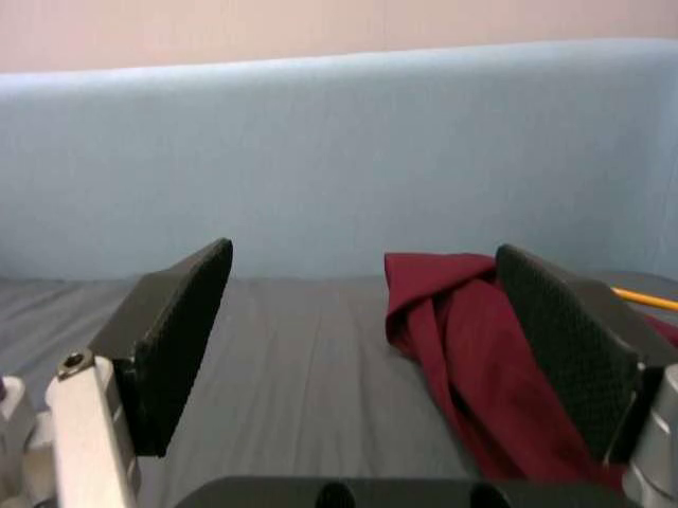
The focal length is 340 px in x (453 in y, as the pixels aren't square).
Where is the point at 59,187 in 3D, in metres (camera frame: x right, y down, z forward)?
(-0.650, -0.120, 0.806)

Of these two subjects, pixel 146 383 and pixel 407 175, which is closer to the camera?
pixel 146 383

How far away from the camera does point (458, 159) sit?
0.74 m

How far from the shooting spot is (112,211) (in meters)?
0.81

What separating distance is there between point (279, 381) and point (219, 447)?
0.10 metres

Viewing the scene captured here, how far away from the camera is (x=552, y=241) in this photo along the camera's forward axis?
0.76 metres

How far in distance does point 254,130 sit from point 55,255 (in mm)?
556

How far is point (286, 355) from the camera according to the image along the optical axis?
1.629ft

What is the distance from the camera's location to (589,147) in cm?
71.9

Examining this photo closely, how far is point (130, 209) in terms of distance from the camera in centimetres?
80.4

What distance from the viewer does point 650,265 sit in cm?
74.1

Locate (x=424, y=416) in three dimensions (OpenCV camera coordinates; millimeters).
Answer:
(103, 140, 399)

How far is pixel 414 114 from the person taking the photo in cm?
72.8

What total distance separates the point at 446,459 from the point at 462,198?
49.8cm

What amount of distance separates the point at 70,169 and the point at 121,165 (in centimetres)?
12.6

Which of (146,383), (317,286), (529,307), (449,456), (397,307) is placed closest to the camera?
(146,383)

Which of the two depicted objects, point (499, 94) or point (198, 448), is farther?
point (499, 94)

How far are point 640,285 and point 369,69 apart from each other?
0.63 metres

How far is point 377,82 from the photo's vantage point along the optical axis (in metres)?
0.72

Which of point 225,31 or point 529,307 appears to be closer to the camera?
point 529,307

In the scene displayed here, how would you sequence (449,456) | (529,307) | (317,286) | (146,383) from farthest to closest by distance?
(317,286), (449,456), (529,307), (146,383)

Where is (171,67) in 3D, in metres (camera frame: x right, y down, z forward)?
(-0.366, -0.316, 0.763)

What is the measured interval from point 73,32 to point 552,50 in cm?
111.6
